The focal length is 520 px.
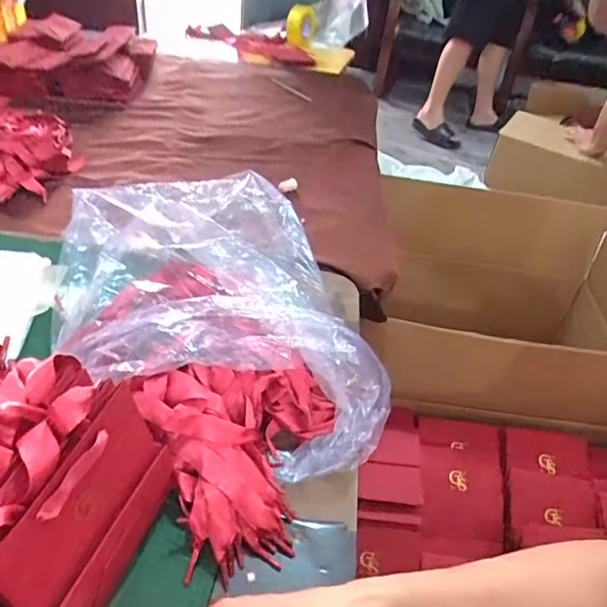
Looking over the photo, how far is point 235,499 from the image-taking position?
1.379 ft

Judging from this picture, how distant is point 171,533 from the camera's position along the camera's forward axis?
431 mm

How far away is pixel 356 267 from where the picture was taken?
1327 millimetres

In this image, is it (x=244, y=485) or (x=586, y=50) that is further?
(x=586, y=50)

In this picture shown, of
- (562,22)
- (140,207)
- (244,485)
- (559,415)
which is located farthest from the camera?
(562,22)

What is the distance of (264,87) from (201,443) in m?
1.135

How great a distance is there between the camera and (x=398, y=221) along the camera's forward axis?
1.195 meters

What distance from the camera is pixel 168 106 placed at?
119.2 centimetres

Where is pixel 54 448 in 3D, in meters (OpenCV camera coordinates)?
(-0.149, 0.087, 0.311)

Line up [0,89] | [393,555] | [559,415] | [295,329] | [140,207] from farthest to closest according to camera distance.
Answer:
[0,89] > [559,415] > [393,555] > [140,207] > [295,329]

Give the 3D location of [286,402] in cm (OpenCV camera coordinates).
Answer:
(-1.7, 9.8, 51.0)

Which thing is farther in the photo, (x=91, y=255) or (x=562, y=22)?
(x=562, y=22)

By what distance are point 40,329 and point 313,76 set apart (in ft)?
3.403

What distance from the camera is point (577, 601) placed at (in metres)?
0.352

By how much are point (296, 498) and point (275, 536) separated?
43mm

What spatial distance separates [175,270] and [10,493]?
280 millimetres

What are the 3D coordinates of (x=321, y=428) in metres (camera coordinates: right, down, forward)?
(0.017, 0.118, 0.490)

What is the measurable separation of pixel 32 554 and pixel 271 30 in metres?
2.099

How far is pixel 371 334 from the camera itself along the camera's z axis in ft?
2.567

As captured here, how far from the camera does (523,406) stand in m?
0.867

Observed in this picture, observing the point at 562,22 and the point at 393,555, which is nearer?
the point at 393,555

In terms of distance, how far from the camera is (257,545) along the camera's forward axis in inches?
16.67

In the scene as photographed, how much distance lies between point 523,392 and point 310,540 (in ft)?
1.761
